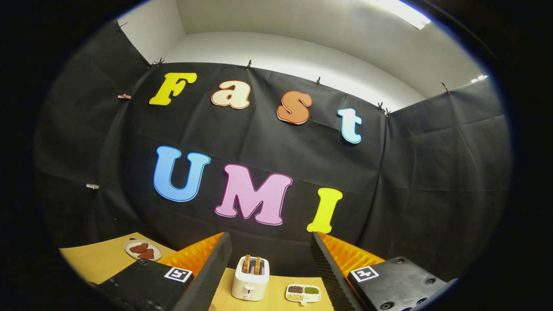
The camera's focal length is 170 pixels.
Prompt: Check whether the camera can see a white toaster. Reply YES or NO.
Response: YES

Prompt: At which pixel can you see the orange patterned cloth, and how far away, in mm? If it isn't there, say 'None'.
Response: None

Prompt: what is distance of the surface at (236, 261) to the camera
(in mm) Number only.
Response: 656

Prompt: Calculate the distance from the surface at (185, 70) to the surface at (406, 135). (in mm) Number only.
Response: 1559

